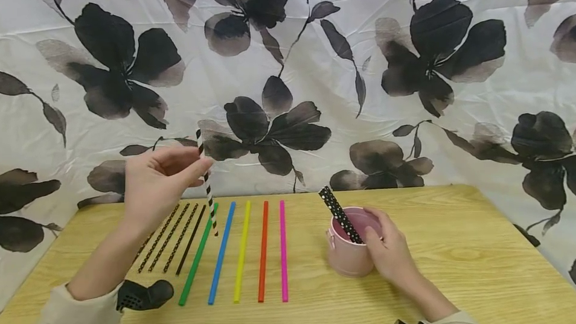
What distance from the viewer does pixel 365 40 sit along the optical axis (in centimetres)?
55.2

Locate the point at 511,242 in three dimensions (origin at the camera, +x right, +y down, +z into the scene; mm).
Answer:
(462, 183, 628)

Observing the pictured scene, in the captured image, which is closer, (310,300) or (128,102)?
(310,300)

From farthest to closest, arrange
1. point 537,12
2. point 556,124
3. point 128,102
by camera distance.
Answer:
point 128,102 > point 556,124 > point 537,12

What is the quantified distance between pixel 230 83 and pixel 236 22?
0.125 meters

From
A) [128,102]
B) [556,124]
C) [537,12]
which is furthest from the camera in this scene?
[128,102]

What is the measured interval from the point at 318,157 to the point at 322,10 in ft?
1.171

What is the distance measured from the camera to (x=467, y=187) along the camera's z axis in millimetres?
770

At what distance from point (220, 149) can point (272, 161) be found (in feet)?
0.418

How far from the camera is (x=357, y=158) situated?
72.4 cm

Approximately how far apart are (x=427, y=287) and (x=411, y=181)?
1.186ft

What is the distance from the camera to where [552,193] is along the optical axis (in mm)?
573

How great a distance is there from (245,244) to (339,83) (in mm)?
413

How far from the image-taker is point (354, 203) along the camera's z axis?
749 mm

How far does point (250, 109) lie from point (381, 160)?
35.1cm

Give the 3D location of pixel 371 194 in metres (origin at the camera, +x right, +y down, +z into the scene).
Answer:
(0.215, 0.092, 0.769)

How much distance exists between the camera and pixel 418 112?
25.92 inches

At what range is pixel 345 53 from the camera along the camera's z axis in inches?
21.61

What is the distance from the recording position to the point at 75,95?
0.551 meters

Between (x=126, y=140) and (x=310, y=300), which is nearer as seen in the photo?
(x=310, y=300)

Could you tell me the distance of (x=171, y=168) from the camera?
36.9cm

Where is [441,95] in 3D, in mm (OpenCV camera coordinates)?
(303, -146, 579)

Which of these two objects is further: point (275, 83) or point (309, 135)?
point (309, 135)
